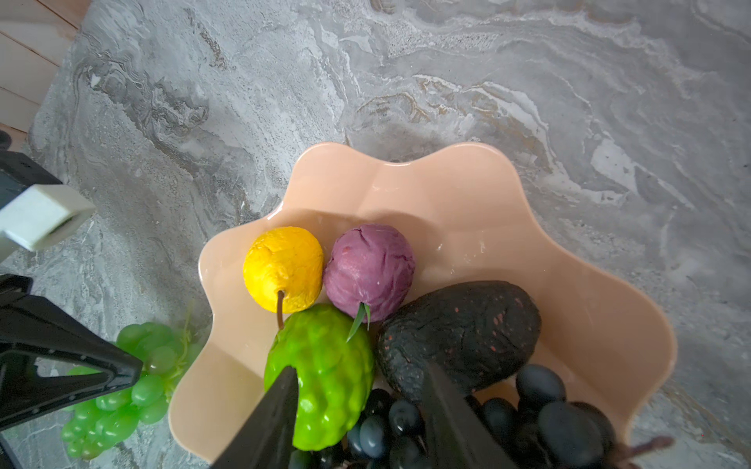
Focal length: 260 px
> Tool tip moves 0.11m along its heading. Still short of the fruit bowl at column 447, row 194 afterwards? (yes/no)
No
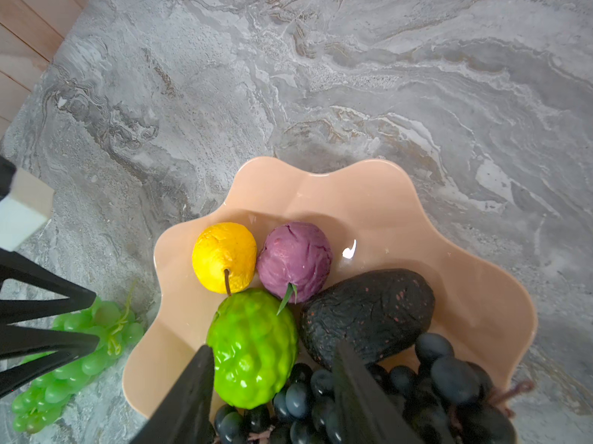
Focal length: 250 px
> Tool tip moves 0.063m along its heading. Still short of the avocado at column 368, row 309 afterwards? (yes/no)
No
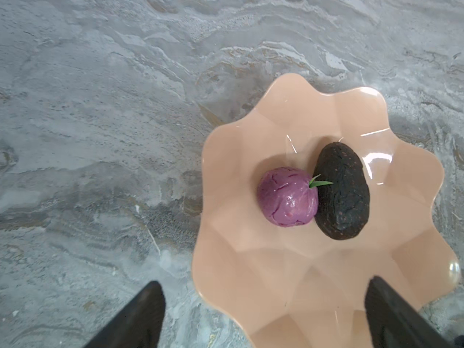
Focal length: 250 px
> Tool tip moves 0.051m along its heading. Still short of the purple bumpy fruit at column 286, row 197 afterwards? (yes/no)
Yes
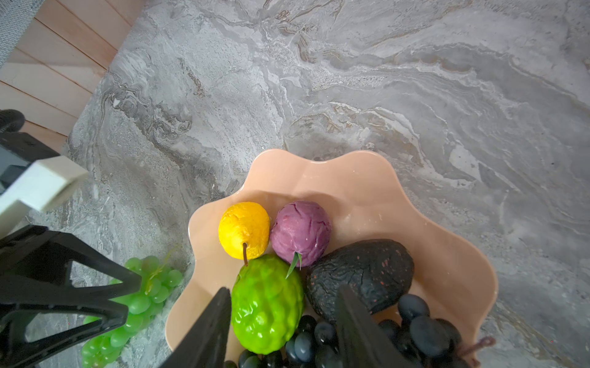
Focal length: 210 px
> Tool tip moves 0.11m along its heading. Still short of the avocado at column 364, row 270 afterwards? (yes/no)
No
